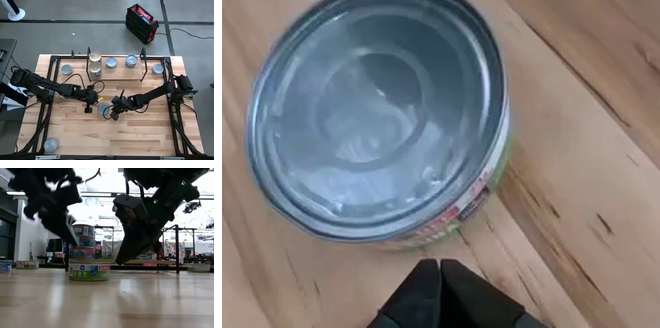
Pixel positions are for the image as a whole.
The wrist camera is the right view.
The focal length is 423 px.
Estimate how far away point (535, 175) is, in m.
0.139
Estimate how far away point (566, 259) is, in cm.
13.1
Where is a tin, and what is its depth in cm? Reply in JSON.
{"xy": [378, 110], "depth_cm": 12.6}
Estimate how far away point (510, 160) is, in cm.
14.3
